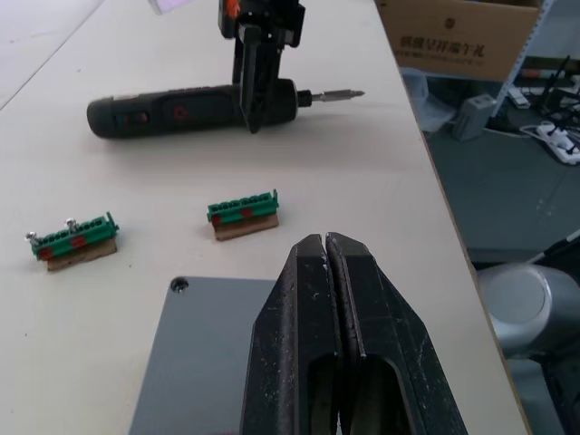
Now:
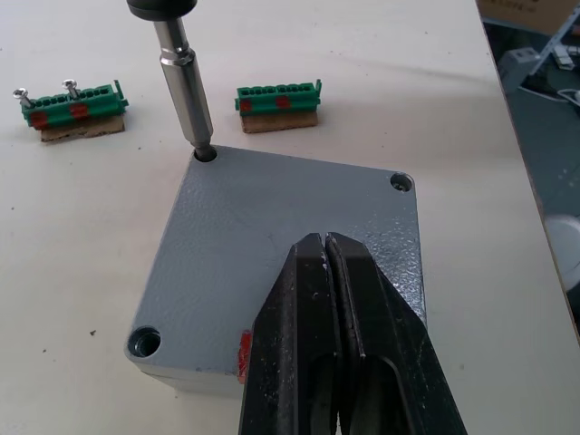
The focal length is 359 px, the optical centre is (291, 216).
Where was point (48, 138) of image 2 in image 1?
[53, 267]
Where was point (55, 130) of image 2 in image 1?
[59, 259]
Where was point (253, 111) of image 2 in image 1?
[222, 222]
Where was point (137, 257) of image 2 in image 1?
[133, 366]
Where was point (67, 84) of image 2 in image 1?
[68, 223]
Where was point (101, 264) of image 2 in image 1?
[103, 376]
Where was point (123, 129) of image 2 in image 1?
[116, 250]
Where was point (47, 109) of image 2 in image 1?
[52, 244]
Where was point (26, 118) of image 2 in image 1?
[35, 254]
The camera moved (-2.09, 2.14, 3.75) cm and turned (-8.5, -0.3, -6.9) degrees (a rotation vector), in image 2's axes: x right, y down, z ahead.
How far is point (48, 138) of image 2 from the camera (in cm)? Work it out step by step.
In image 1: (53, 267)
Lens distortion: small
Without the rotation = (53, 267) rotated by (8.5, 0.3, 6.9) degrees = (55, 185)
Disparity in y = 185 - 138 = 47 px
Pixels from centre = 185 - 216 = -31 px
Depth = (focal length * move down - pixels from centre * move ahead) / disparity = (359 * 2.14 - (-31) * 3.75) / 47 = (768.26 - (-116.25)) / 47 = 884.51 / 47 = 18.8 cm
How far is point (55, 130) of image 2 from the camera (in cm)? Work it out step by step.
In image 1: (59, 259)
Lens distortion: small
Without the rotation = (59, 259) rotated by (8.5, 0.3, 6.9) degrees = (62, 178)
Disparity in y = 178 - 130 = 48 px
Pixels from centre = 178 - 216 = -38 px
Depth = (focal length * move down - pixels from centre * move ahead) / disparity = (359 * 2.14 - (-38) * 3.75) / 48 = (768.26 - (-142.5)) / 48 = 910.76 / 48 = 19.0 cm
